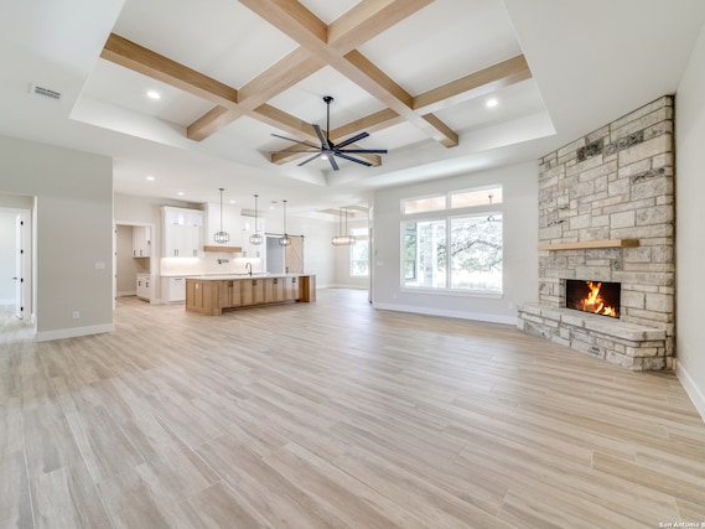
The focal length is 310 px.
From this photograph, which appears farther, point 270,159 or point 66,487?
point 270,159

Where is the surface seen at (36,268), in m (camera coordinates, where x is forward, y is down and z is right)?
(4.92, 0.06, -4.72)

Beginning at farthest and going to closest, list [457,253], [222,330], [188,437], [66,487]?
[457,253], [222,330], [188,437], [66,487]

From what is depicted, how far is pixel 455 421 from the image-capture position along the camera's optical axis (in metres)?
2.29

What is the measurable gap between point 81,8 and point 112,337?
4.45 m

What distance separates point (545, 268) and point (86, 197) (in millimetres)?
7717

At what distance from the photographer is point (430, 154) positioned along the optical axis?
5.57m

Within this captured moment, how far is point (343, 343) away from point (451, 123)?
3786 mm

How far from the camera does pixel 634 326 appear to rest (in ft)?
11.3

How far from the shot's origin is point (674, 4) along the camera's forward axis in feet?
6.91

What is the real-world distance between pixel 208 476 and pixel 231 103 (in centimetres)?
387

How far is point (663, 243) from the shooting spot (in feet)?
10.8

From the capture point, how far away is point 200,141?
515cm

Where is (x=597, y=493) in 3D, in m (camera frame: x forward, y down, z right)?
(1.54, 1.19, 1.28)

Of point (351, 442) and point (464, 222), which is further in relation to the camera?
point (464, 222)

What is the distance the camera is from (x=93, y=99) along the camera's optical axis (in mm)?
4232

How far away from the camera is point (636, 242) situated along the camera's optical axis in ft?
11.6

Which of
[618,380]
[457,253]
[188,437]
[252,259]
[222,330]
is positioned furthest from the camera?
[252,259]

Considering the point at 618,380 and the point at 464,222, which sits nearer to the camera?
the point at 618,380

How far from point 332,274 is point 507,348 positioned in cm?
1083

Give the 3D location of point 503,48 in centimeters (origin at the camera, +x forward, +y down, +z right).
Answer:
(302, -216, 153)

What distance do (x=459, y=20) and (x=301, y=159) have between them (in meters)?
4.26

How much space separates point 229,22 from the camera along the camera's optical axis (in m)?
2.84
